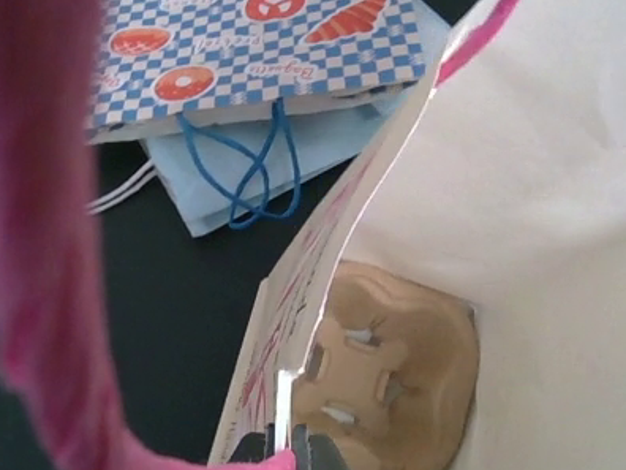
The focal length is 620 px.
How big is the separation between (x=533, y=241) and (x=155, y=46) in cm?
36.4

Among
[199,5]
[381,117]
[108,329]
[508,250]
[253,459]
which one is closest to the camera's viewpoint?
[253,459]

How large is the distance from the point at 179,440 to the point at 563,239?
0.837 ft

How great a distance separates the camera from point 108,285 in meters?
0.432

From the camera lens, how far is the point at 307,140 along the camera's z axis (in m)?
0.459

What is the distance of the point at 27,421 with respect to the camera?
38.8cm

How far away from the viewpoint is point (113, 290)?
1.409 feet

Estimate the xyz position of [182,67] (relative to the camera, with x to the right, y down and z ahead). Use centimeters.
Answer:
(-10.1, -13.0, 48.0)

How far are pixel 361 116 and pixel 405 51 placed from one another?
5.5 centimetres

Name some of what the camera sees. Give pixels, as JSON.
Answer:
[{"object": "cardboard cup carrier", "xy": [395, 369]}, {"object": "pink handle", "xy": [29, 184]}]

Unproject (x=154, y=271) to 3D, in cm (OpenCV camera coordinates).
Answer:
(-11.3, 2.6, 43.4)

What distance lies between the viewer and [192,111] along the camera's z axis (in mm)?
444

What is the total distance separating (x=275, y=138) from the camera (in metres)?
0.452

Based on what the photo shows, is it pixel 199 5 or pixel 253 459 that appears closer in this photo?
pixel 253 459

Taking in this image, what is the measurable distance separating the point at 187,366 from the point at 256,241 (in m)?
0.100

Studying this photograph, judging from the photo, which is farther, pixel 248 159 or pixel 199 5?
pixel 199 5

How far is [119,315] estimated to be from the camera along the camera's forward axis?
0.419 m

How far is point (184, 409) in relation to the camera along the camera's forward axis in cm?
38.5
